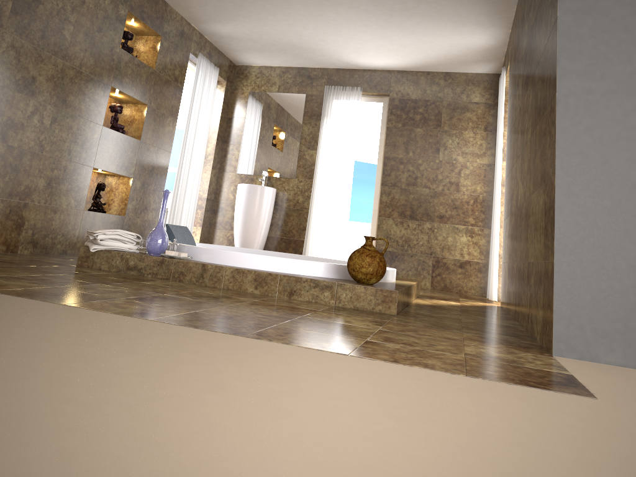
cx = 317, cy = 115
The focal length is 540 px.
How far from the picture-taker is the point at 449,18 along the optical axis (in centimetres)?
501

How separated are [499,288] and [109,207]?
12.9 feet

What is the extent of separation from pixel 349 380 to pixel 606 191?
1.46 metres

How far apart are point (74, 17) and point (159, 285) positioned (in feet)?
7.77

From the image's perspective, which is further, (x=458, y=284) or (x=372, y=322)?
(x=458, y=284)

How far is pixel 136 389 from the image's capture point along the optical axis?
100 cm

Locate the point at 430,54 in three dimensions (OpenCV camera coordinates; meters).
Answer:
(1.24, -0.67, 5.93)

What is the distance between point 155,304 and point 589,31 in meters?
2.17

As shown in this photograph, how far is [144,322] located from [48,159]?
2.73m

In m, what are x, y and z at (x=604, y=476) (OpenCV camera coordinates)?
(0.45, 0.57, 0.85)

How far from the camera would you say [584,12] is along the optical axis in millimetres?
2392

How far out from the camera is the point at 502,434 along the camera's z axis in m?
1.00

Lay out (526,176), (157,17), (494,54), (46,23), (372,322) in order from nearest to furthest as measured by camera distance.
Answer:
(372,322), (526,176), (46,23), (157,17), (494,54)

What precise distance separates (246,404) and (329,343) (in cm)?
79

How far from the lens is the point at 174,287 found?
2.84 meters

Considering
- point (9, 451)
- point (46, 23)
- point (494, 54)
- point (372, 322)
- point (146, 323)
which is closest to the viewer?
point (9, 451)

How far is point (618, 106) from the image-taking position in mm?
2254

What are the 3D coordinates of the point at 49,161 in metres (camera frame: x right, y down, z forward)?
(-2.00, 0.35, 4.00)

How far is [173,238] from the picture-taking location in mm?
4150

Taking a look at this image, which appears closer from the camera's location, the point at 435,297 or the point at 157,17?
the point at 435,297

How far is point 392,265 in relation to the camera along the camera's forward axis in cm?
598

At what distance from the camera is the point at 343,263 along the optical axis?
4709mm

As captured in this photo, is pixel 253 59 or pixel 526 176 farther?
pixel 253 59
